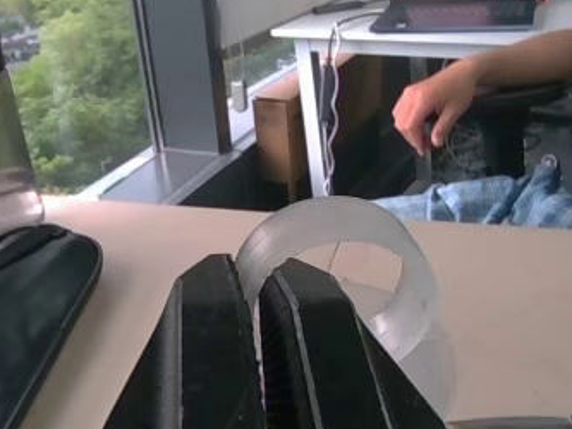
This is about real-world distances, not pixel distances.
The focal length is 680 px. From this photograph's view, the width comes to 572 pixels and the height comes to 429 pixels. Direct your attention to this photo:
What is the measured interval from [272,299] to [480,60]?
942 millimetres

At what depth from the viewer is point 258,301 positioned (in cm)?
8.7

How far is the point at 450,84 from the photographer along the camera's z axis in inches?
37.01

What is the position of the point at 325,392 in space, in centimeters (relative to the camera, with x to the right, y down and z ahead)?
(0.4, 1.7, 6.6)

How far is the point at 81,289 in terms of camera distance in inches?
18.78

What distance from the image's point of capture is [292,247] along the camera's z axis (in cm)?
9.8

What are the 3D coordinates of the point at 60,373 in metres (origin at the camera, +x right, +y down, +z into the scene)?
(-0.146, 0.104, 0.430)

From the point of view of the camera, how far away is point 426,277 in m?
0.12

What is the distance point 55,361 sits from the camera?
44.1 centimetres

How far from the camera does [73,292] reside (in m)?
0.47

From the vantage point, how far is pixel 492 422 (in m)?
0.37

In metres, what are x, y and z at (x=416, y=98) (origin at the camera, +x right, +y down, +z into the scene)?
(0.166, -0.149, 0.930)

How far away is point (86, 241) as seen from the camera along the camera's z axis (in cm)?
53.7
